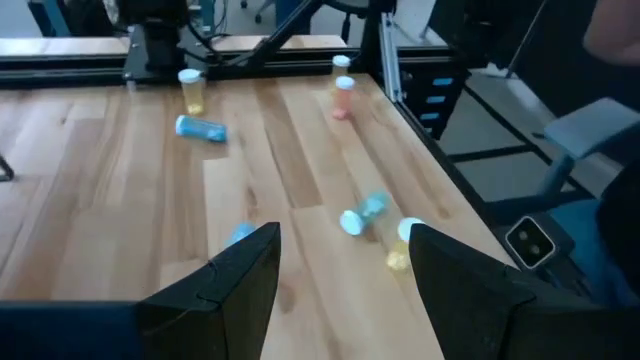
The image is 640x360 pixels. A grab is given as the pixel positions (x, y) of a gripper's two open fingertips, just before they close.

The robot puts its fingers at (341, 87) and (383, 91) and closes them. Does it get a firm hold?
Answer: No

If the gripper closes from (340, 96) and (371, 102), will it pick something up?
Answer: No

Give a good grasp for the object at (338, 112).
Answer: [[320, 95], [363, 103]]

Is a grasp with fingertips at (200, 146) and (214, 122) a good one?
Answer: Yes

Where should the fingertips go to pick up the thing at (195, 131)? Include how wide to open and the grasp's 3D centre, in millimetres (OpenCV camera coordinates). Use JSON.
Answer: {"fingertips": [[171, 128], [234, 134]], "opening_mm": 86, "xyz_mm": [-163, -71, 444]}

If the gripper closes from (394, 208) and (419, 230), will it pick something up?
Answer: No

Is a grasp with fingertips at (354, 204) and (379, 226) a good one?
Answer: Yes

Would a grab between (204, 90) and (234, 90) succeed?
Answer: No

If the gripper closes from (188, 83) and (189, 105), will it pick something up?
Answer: Yes

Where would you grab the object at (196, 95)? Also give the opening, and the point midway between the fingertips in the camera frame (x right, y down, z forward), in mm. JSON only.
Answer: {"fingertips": [[177, 94], [208, 94]], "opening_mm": 43, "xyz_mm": [-185, -127, 463]}

